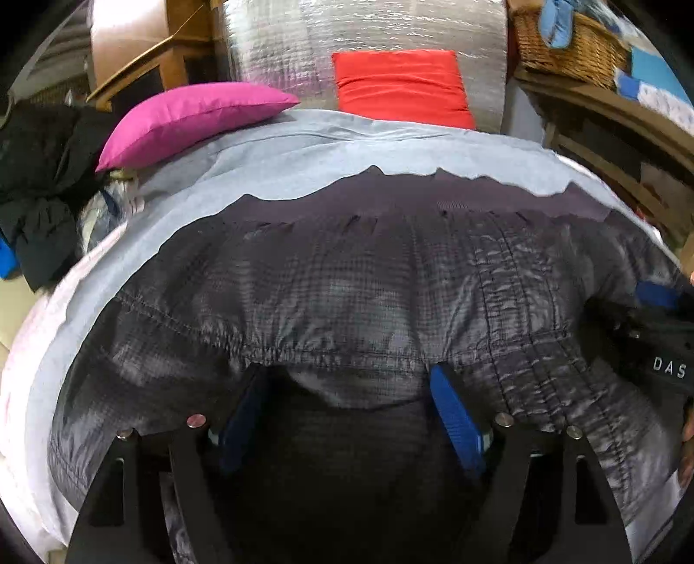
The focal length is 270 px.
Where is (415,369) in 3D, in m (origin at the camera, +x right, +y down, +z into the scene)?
(0.031, 0.031, 0.110)

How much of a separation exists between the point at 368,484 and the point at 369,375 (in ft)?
0.154

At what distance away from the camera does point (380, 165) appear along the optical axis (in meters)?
0.356

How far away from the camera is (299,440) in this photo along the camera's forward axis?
9.4 cm

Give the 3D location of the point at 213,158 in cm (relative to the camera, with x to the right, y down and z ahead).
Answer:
(-25.1, -26.7, 41.8)

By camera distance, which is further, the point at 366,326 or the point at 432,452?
the point at 366,326

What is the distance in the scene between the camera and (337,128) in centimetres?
47.5

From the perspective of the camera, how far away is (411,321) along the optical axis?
0.385ft

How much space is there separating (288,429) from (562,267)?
16.8 cm

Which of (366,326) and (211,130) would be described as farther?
(211,130)

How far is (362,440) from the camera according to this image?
0.306ft

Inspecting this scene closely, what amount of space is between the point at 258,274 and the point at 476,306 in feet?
0.369

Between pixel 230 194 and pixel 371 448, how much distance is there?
368mm

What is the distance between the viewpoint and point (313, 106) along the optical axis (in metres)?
0.766

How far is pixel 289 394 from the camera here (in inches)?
4.34

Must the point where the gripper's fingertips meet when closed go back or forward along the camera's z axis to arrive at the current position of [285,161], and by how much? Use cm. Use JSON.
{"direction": "forward", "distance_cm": 26.8}

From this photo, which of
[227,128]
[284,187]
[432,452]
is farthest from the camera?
[227,128]

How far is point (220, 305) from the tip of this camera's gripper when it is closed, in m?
0.072

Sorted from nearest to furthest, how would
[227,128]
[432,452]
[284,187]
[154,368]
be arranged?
[432,452]
[154,368]
[284,187]
[227,128]

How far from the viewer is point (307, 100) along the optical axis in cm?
74.9

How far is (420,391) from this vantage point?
0.106 meters

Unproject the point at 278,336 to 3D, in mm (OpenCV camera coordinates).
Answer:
(-31, 18, 121)

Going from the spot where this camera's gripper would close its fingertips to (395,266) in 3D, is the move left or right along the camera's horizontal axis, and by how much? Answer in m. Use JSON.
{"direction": "right", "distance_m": 0.026}

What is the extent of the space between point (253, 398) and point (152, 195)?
548mm

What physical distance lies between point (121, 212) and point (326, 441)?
0.620 meters

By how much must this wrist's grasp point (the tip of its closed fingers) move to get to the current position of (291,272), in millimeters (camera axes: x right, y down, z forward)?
(-28, -48, 8)

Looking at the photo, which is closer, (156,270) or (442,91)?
(156,270)
